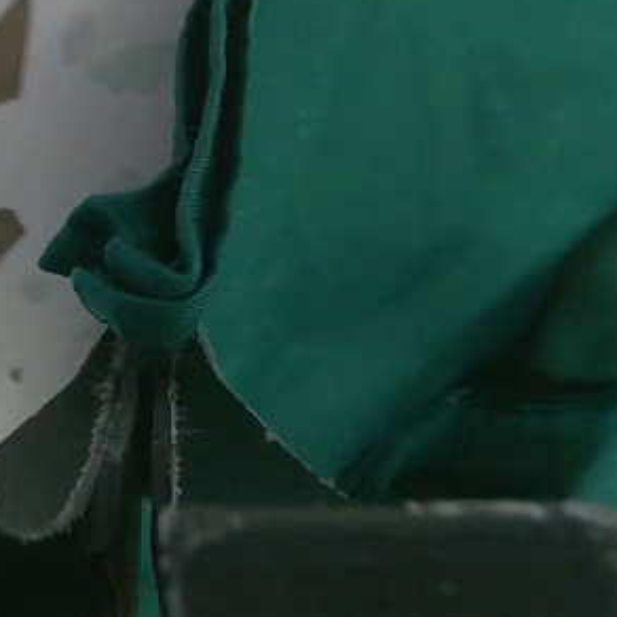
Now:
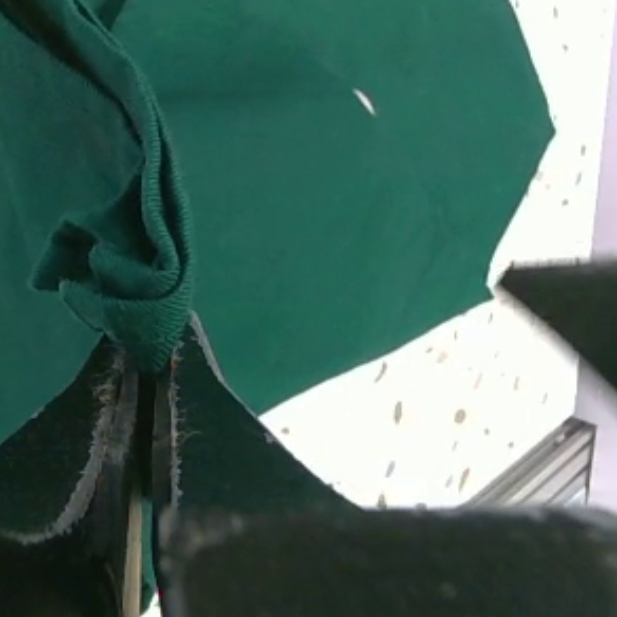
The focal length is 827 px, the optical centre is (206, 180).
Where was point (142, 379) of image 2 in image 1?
on the gripper
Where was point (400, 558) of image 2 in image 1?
on the gripper
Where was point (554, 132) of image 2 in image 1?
out of view
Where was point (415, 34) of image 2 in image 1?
out of view
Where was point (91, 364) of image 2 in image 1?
on the gripper
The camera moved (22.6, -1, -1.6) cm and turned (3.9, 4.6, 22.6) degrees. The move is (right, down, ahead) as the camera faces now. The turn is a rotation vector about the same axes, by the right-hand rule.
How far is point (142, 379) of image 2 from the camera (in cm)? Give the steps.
Same point in image 1: it moves with the camera, so can't triangulate
Depth by eye ≈ 10.9 cm
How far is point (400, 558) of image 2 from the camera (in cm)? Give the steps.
Same point in image 1: it moves with the camera, so can't triangulate
Depth by eye ≈ 3.2 cm
